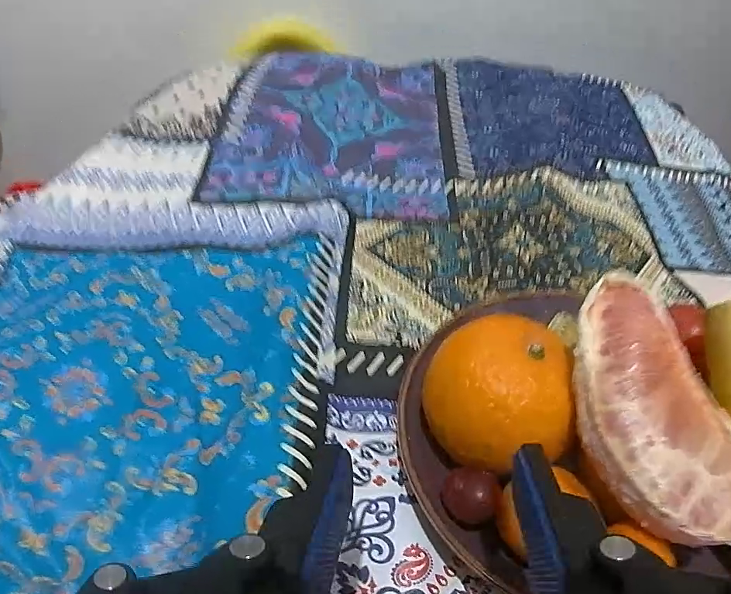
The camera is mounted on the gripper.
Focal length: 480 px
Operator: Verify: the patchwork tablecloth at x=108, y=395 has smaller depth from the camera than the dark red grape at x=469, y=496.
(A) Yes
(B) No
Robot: B
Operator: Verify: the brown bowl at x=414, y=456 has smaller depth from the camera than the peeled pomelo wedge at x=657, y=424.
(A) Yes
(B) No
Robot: B
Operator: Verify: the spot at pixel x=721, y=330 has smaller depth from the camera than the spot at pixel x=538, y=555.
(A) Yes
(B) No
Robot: B
